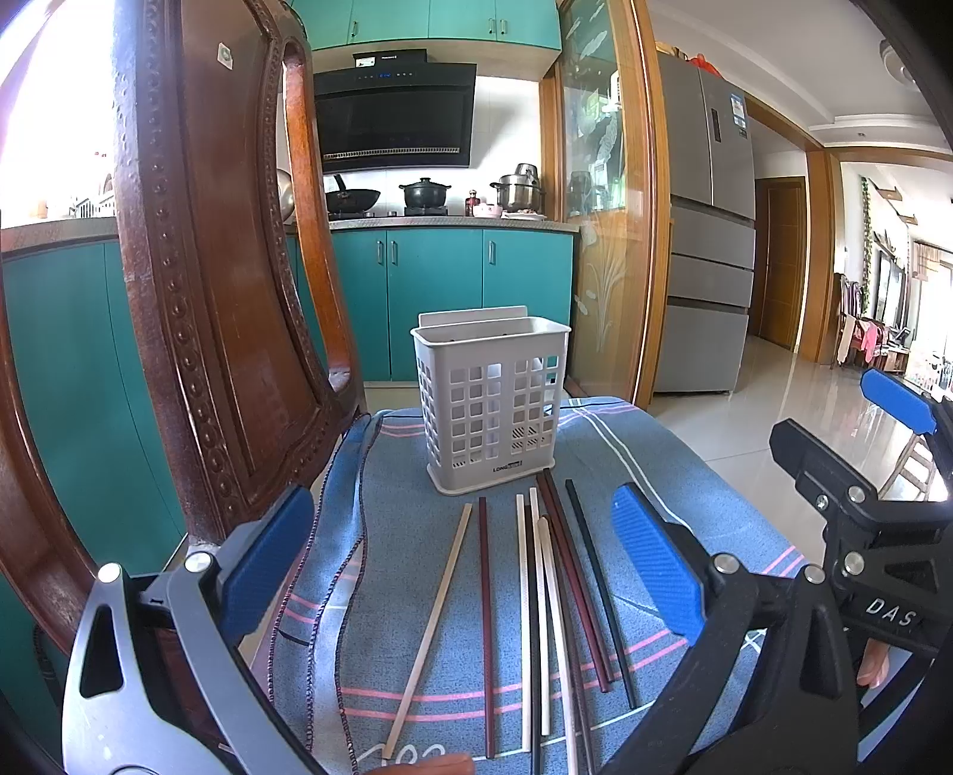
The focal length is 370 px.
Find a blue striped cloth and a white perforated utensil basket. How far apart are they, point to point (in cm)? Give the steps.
Blue striped cloth: pixel (685, 507), depth ~ 30.4 cm
White perforated utensil basket: pixel (491, 405), depth ~ 34.5 cm
Gap in the image plane ~ 22.2 cm
Depth gap = 34.5 - 30.4 = 4.1 cm
Straight-line distance = sqrt(gap in the image plane**2 + depth gap**2) = sqrt(22.2**2 + 4.1**2) = 22.6 cm
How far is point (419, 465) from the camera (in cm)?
40.3
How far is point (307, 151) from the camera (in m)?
0.32
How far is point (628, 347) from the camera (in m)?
1.19
